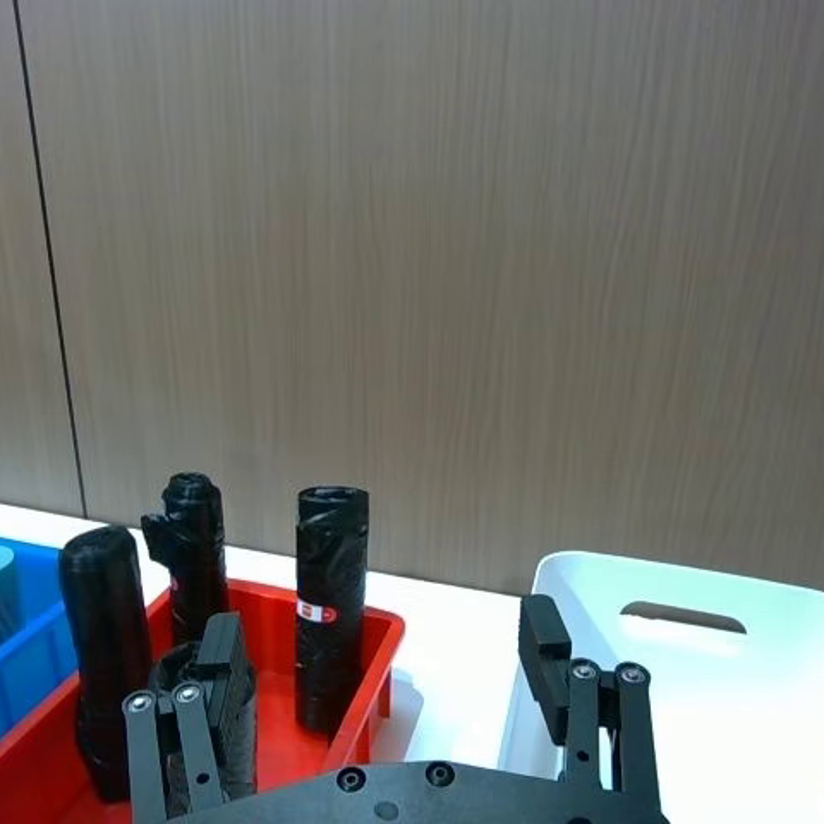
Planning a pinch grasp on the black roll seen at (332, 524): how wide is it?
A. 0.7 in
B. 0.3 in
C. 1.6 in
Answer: C
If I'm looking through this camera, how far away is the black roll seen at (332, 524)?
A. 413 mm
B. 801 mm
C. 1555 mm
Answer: A
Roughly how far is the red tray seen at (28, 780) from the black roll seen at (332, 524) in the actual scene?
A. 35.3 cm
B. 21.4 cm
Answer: B
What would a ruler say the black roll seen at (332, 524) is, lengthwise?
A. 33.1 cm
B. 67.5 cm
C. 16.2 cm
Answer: C
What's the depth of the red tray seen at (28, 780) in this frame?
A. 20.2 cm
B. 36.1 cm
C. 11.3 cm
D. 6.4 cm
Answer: B
